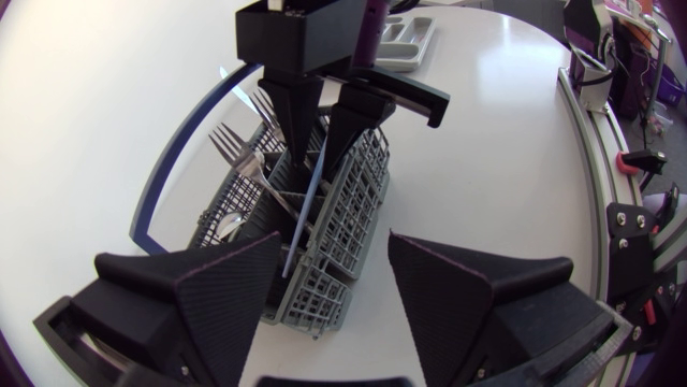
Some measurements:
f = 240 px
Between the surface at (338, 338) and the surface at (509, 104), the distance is 408mm.
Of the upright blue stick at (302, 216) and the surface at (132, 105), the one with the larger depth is the surface at (132, 105).
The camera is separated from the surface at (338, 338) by 219mm.
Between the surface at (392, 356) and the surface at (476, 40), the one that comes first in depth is the surface at (392, 356).
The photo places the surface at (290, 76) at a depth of 161mm.
